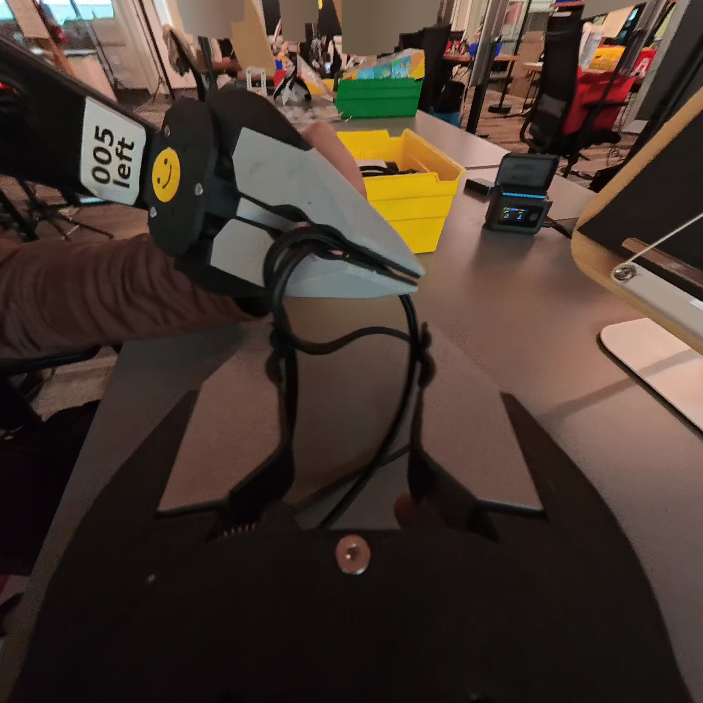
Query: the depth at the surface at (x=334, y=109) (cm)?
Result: 112.2 centimetres
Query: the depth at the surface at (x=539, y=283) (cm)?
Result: 35.8 centimetres
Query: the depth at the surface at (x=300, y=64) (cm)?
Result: 113.4 centimetres
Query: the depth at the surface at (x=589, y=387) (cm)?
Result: 25.2 centimetres
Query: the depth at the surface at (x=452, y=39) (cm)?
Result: 364.7 centimetres
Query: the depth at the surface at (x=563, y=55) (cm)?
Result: 178.7 centimetres
